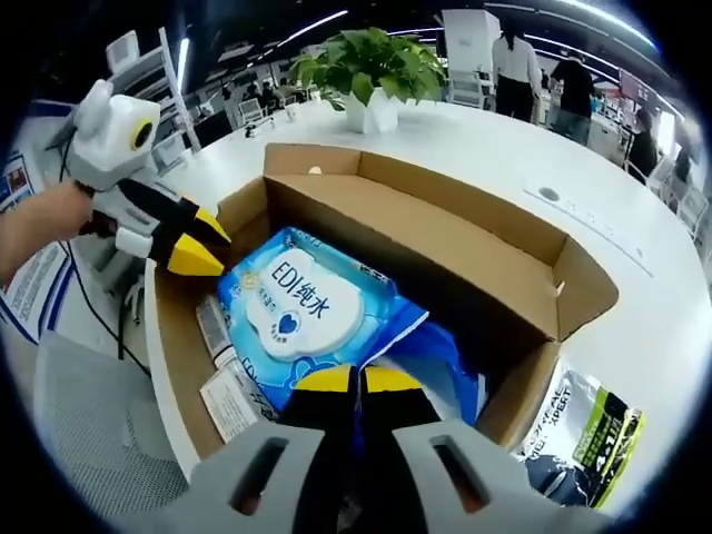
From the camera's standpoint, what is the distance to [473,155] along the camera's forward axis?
39.4 centimetres

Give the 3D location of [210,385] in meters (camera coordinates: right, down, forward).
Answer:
(-0.090, 0.075, 0.109)

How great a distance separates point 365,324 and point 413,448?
8.8 centimetres

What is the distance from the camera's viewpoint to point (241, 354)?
6.03 inches

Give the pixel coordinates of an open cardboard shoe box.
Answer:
[445, 238]

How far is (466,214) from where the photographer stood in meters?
0.24

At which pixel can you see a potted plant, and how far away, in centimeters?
[373,72], 38.9 centimeters

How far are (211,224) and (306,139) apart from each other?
54.2cm

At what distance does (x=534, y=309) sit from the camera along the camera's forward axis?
93 mm

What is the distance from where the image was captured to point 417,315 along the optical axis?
121 millimetres

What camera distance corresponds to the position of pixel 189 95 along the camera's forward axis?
3.55 metres

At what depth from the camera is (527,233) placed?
0.625 feet

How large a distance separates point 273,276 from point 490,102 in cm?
337.8

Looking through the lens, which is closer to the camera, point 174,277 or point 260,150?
point 174,277

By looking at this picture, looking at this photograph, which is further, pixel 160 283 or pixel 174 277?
pixel 174 277

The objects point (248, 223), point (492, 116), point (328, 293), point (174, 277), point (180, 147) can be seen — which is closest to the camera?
point (328, 293)

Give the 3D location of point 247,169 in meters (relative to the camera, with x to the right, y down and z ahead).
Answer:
(-0.290, -0.249, 0.540)

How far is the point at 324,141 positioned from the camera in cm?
56.3

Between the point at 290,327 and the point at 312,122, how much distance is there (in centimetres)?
87.5
